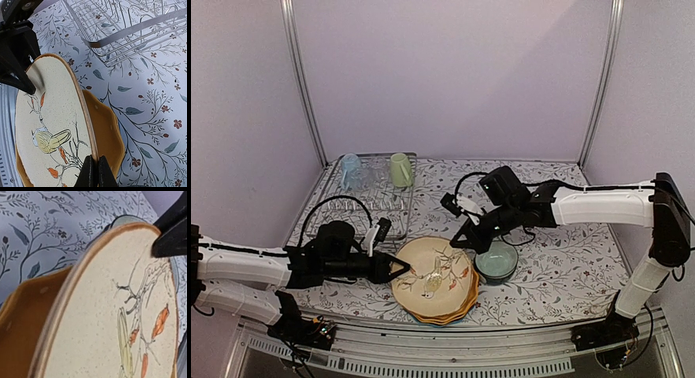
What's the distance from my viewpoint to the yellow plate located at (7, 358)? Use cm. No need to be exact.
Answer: 14 centimeters or so.
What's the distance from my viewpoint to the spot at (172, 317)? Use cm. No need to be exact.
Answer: 22 centimeters or so.
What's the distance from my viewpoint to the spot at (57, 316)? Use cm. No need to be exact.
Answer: 7 centimeters or so.
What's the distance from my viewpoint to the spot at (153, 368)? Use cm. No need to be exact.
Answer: 20 centimeters or so.
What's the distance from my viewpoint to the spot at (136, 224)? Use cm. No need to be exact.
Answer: 11 centimeters or so.
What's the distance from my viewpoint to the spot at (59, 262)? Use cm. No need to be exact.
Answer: 29 centimeters or so.
